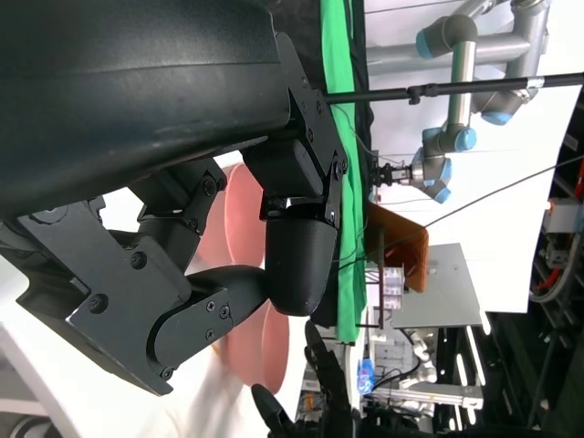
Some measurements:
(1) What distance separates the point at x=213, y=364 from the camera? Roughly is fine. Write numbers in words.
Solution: Forty-one centimetres
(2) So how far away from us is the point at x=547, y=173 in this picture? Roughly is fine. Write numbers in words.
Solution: One hundred ninety-nine centimetres
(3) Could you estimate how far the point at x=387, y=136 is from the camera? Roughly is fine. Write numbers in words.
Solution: Two hundred eight centimetres
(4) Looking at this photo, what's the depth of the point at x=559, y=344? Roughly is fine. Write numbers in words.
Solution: Three hundred forty-eight centimetres
